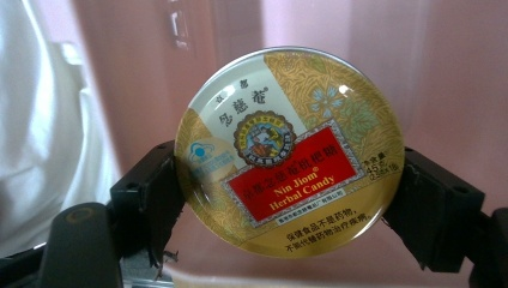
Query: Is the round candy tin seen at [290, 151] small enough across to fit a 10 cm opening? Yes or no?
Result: yes
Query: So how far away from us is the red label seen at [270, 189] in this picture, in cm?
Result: 8.2 cm
